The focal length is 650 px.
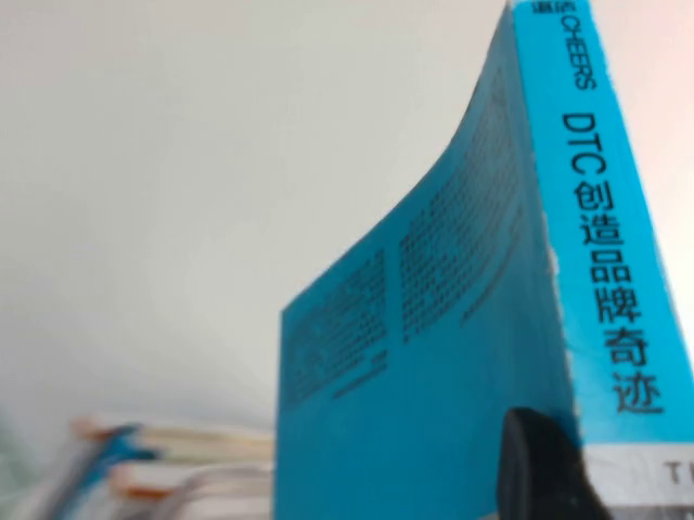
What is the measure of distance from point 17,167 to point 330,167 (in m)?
0.270

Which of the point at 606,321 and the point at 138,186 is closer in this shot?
the point at 606,321

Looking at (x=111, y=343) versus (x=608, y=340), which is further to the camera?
(x=111, y=343)

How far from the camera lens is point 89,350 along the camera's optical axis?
2.032ft

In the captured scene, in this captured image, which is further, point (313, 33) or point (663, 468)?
point (313, 33)

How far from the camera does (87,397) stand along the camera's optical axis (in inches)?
24.84

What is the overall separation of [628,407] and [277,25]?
20.70 inches

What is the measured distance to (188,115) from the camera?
57.1cm

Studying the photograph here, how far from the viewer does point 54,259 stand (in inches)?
23.43

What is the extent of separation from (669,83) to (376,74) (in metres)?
0.277

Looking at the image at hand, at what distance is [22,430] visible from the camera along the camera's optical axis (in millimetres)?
637

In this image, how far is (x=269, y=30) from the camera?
562 mm

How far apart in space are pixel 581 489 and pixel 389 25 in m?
0.541

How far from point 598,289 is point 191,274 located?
53.2 centimetres

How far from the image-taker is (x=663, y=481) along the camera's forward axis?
0.094 metres

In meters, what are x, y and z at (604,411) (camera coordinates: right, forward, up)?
(0.039, 0.096, -0.021)

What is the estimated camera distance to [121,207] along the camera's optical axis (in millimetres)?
587

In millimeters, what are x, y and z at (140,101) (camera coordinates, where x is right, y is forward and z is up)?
(-170, 565, 144)

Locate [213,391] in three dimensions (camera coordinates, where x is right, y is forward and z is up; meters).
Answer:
(-0.122, 0.638, -0.120)

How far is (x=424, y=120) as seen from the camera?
0.590 metres

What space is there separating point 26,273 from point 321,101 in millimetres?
308
